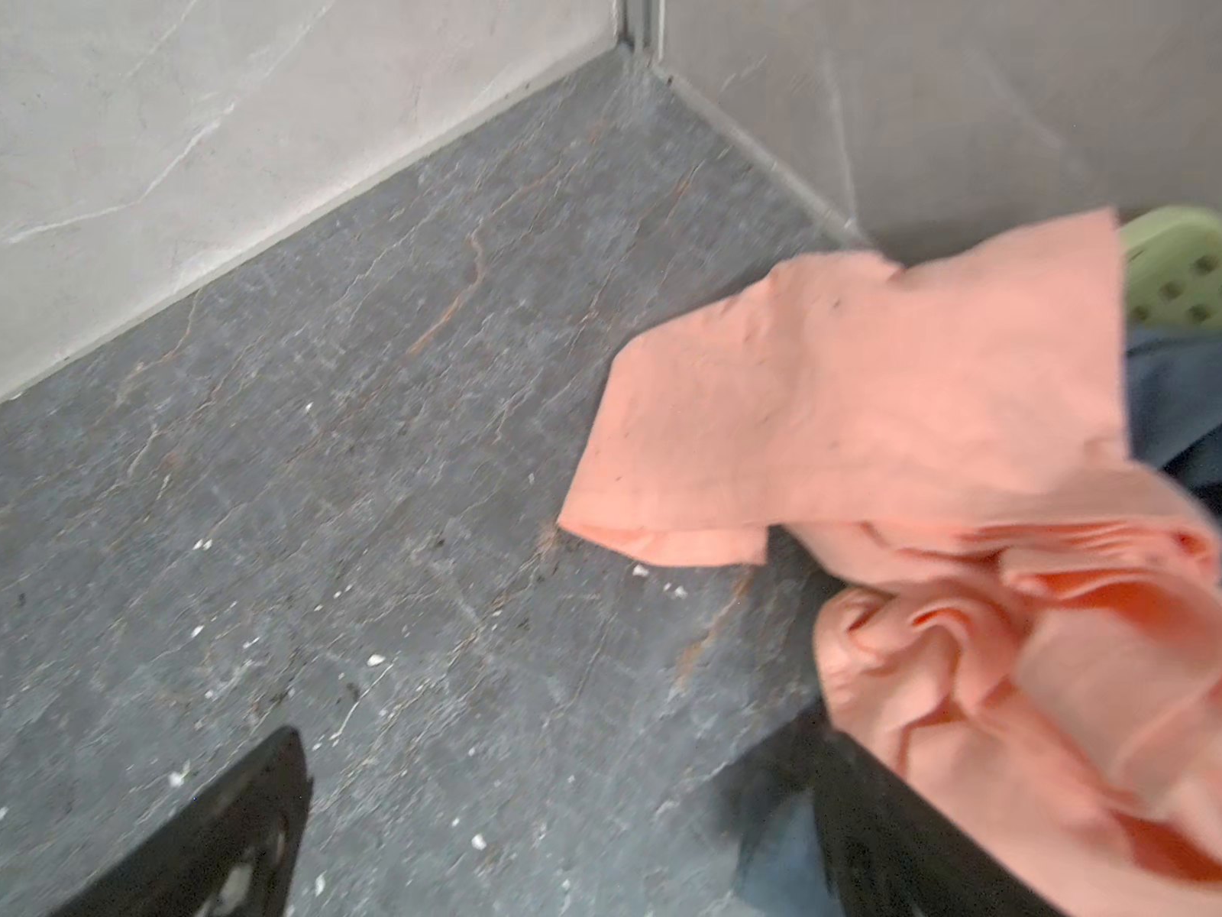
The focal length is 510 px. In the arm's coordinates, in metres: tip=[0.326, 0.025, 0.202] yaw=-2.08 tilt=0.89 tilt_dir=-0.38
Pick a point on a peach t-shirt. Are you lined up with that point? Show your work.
Peach t-shirt: at (893, 412)
Where the gripper would land, going straight down: (615, 718)
Offset right in the picture ≈ 0.119 m
Offset up in the picture ≈ 0.102 m
Picture right, in the arm's axes = (cos(yaw), sin(yaw)) = (cos(-2.08), sin(-2.08)) = (-0.487, -0.873)
Picture up, in the arm's axes = (-sin(yaw), cos(yaw)) = (0.873, -0.487)
Move = offset right · picture right + offset up · picture up = 0.119 · (-0.487, -0.873) + 0.102 · (0.873, -0.487) = (0.031, -0.154) m
Goal = tip + move = (0.326, 0.025) + (0.031, -0.154) = (0.357, -0.129) m
Length of the move = √(0.031² + (-0.154)²) = 0.157 m
Lined up (within 0.02 m)? 0.157 ≥ 0.02, so no
